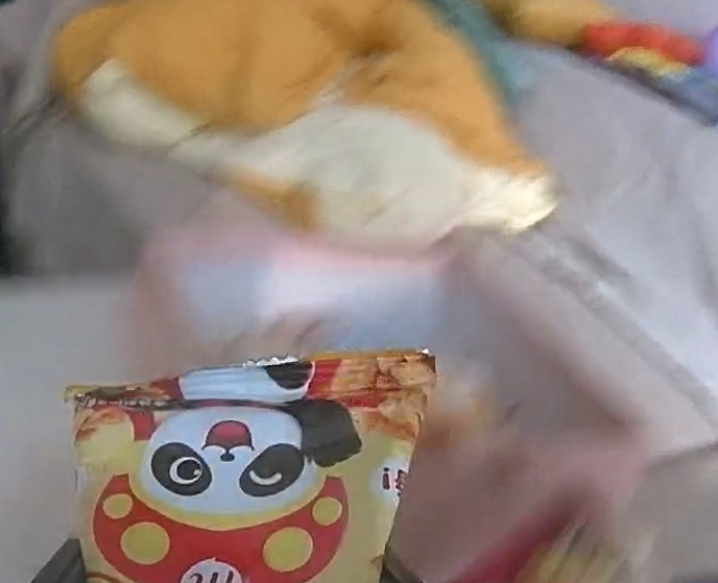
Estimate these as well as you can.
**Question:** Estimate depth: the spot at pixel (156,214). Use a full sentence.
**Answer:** From the viewpoint of this photo, the spot at pixel (156,214) is 93 cm away.

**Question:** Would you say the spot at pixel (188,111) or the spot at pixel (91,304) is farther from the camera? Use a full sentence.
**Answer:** Out of the spot at pixel (188,111) and the spot at pixel (91,304), the one further from the camera is the spot at pixel (188,111).

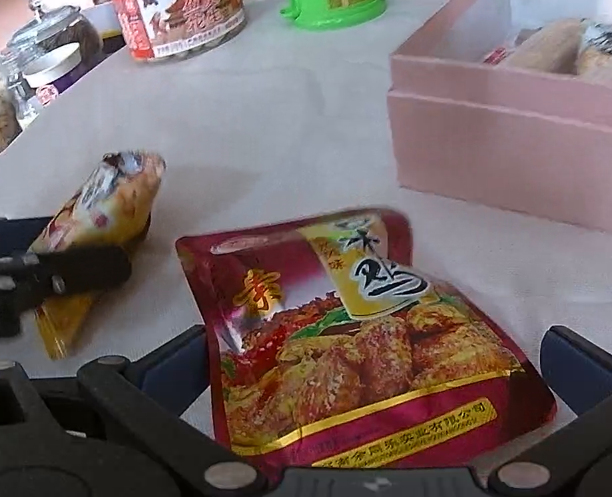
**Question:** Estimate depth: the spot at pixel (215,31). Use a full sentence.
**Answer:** From the viewpoint of this photo, the spot at pixel (215,31) is 40 cm away.

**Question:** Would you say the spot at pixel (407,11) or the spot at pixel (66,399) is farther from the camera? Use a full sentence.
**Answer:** Out of the spot at pixel (407,11) and the spot at pixel (66,399), the one further from the camera is the spot at pixel (407,11).

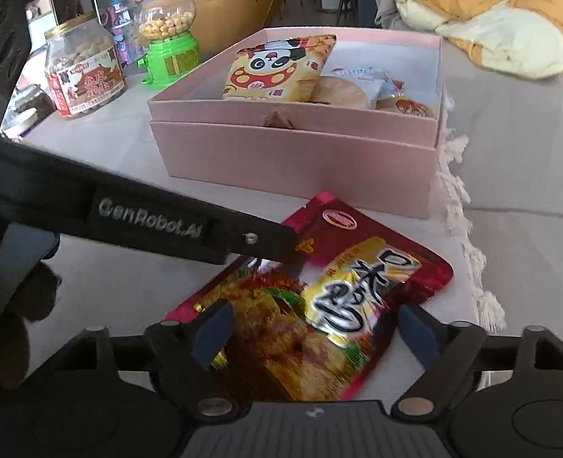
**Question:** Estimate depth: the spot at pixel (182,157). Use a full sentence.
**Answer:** From the viewpoint of this photo, the spot at pixel (182,157) is 24 cm away.

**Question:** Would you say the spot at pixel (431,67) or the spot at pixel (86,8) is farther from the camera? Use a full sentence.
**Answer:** Out of the spot at pixel (431,67) and the spot at pixel (86,8), the one further from the camera is the spot at pixel (86,8).

